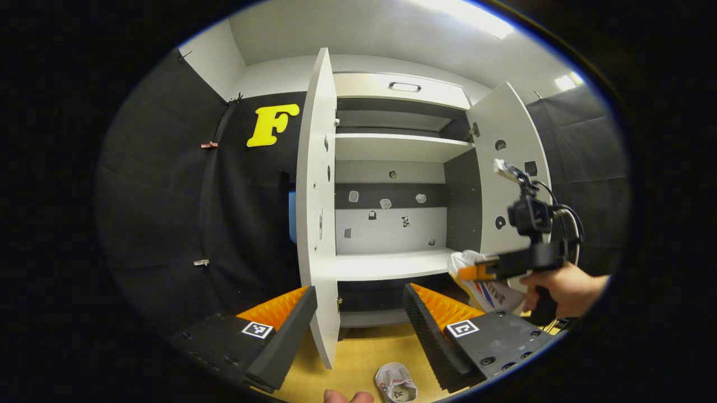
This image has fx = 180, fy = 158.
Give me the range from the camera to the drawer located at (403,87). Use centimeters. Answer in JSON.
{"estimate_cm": 48.9}
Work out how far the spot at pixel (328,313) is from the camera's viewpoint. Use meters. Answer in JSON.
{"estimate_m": 0.297}
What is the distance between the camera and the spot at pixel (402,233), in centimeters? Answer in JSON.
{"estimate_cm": 75.4}
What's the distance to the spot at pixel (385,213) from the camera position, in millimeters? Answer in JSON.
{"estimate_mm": 756}
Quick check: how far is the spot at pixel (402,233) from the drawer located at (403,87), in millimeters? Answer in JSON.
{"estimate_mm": 670}
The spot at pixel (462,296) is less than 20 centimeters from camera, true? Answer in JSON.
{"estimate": false}
